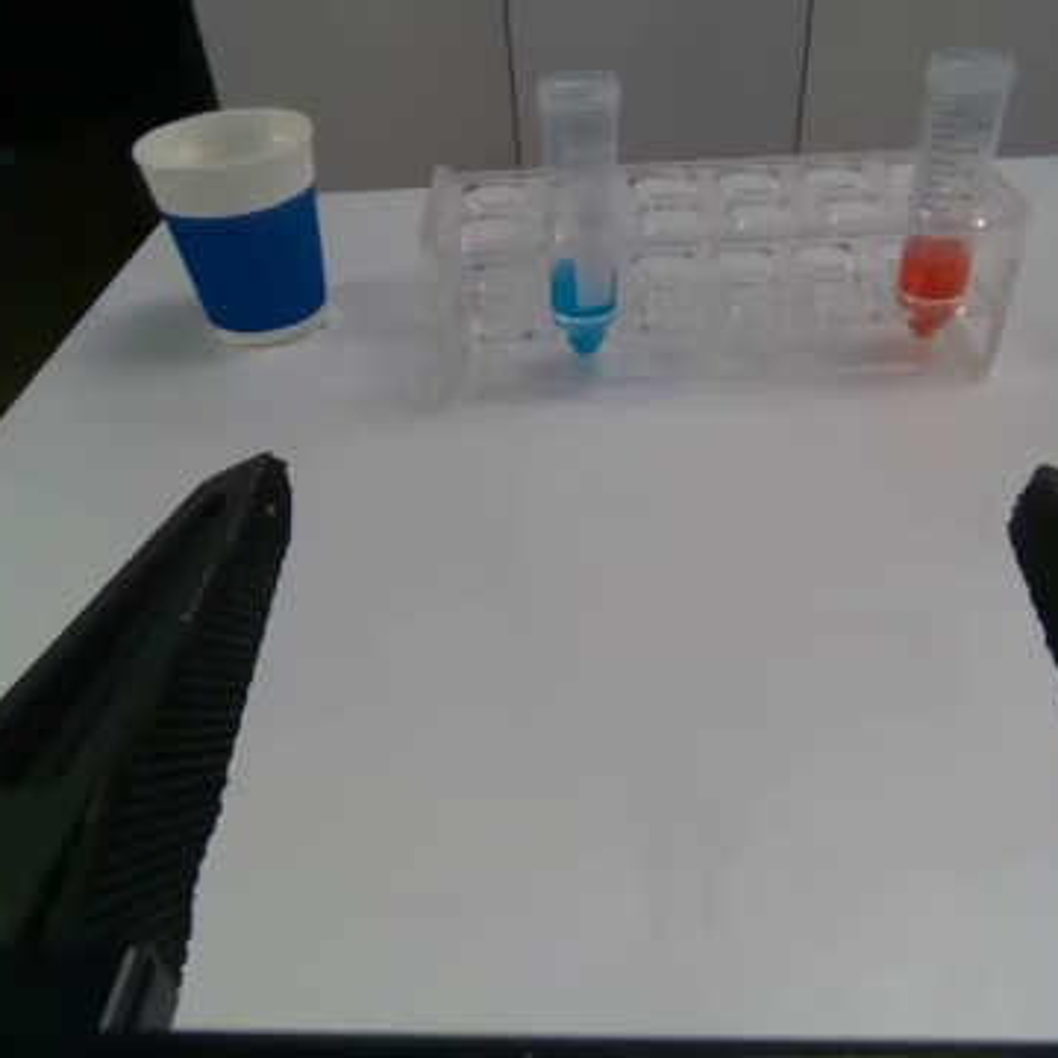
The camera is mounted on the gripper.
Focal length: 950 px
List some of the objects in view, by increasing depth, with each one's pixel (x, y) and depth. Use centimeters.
1. tube with red liquid: [965, 89]; 34.3 cm
2. tube with blue liquid: [580, 110]; 35.6 cm
3. clear plastic tube rack: [747, 268]; 39.1 cm
4. blue and white cup: [233, 189]; 40.4 cm

